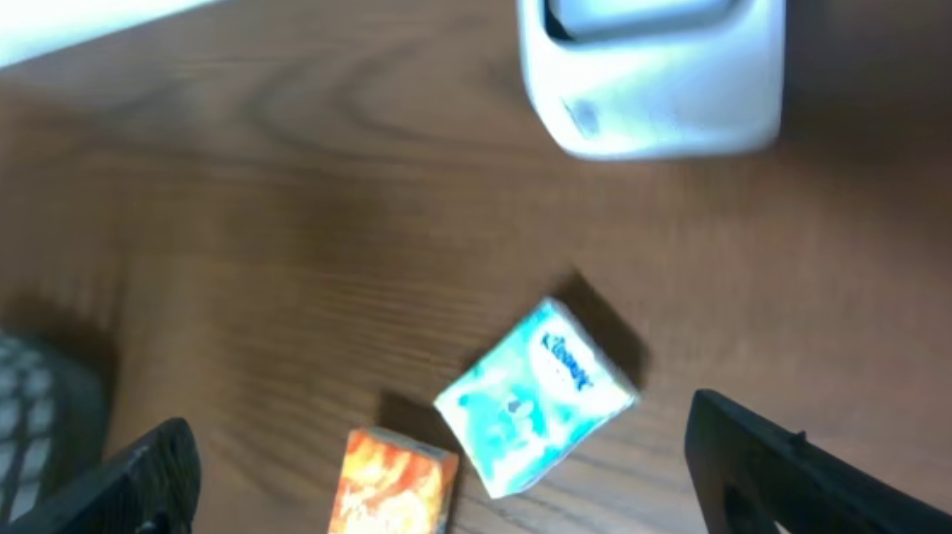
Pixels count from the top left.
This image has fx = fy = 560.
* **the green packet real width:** 0.072 m
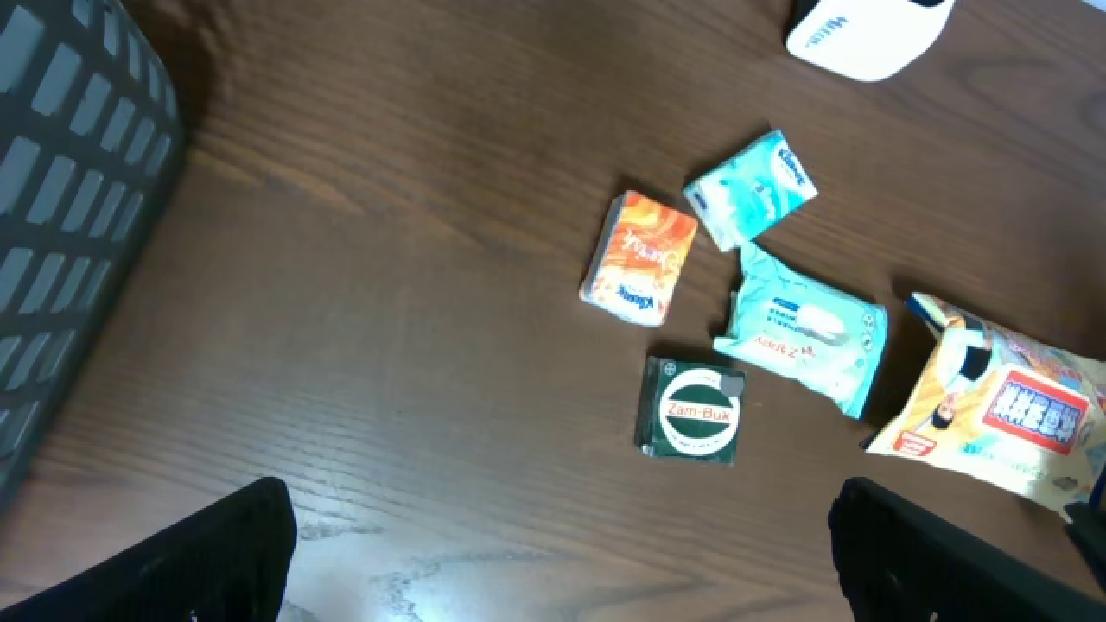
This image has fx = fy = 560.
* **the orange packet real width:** 0.055 m
